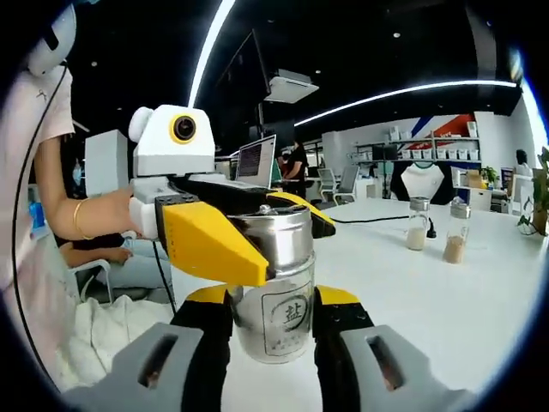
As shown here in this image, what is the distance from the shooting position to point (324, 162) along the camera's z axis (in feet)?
19.44

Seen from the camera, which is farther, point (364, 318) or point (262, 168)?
point (262, 168)

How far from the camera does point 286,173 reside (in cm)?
233.2

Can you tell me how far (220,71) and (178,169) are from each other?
3.32 meters

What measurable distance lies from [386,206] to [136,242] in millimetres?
1383

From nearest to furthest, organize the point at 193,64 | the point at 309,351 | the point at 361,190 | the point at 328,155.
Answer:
the point at 309,351 < the point at 193,64 < the point at 361,190 < the point at 328,155

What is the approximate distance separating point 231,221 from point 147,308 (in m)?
0.30

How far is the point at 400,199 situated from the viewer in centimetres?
95.5

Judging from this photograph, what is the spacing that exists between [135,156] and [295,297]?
152mm

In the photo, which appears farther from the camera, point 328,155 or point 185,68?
point 328,155

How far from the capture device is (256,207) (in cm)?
11.9

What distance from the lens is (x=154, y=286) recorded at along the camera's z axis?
2.066 feet

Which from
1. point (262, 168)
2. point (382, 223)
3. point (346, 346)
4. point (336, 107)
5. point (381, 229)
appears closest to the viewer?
point (346, 346)

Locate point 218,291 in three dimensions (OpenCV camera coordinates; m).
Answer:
(-0.029, 0.046, 0.087)

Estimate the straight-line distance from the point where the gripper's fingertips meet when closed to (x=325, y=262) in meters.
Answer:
0.25

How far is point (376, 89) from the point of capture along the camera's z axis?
2.91 meters

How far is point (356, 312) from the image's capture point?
0.224ft

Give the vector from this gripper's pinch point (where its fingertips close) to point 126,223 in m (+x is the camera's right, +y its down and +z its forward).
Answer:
(-0.167, -0.036, 0.019)

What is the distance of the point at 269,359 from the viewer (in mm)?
75

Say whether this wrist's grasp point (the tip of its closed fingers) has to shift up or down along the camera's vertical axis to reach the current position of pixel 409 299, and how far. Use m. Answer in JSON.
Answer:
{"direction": "down", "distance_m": 0.085}

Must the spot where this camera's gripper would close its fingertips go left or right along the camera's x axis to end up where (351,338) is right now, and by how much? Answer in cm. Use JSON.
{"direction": "right", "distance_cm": 1.9}

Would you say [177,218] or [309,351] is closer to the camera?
[177,218]

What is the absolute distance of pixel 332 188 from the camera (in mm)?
3529

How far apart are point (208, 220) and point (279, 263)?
31 mm

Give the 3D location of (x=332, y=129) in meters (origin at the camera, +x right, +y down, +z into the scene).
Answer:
(2.065, -2.618, 5.590)

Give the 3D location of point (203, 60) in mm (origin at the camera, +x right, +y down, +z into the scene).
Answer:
(-875, -1847, 1627)

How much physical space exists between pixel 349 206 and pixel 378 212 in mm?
197
